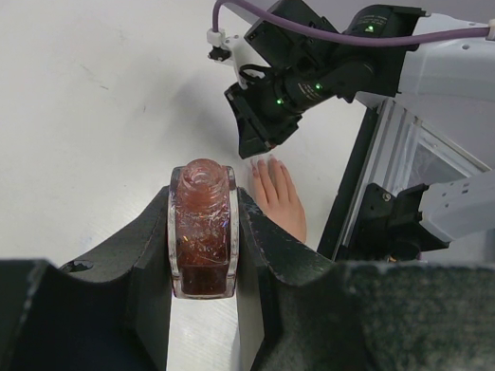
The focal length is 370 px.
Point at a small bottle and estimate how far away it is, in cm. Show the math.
Location: (203, 202)
Opposite edges: (203, 159), (203, 298)
Span in pixels = 298 - 159 = 139 px
Real span ~ 4.6 cm
Distance = focal length * real span / span in pixels = 370 * 4.6 / 139 = 12.2 cm
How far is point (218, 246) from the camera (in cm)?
11.3
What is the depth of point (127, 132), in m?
0.547
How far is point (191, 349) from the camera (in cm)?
47.1
